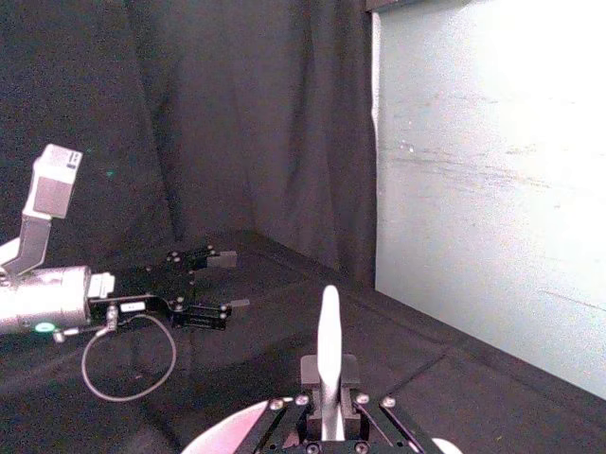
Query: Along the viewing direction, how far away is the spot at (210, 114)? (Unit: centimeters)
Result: 79.0 cm
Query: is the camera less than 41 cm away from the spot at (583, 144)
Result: no
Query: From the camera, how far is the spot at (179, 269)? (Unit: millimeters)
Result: 399 mm
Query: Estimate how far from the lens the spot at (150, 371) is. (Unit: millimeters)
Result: 424 mm
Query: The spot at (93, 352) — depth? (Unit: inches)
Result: 18.1 in
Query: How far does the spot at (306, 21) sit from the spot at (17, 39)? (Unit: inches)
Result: 20.7 in
